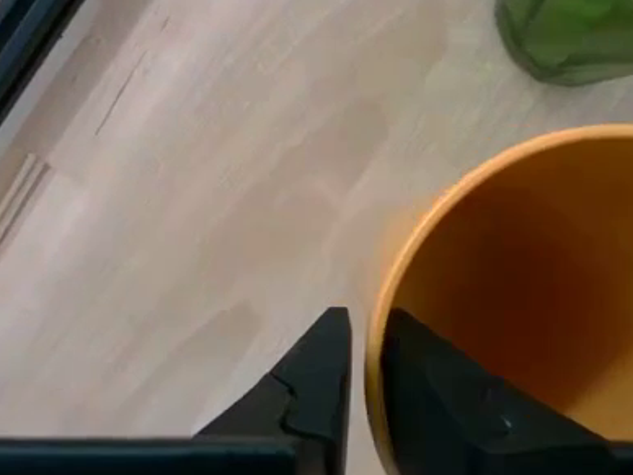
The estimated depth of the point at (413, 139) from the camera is 8 inches.
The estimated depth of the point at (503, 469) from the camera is 2 inches.
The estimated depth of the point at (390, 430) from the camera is 4 inches.
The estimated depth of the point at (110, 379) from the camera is 8 inches.
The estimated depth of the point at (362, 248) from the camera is 8 inches.
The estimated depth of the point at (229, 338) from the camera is 8 inches.
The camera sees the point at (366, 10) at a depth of 8 inches.
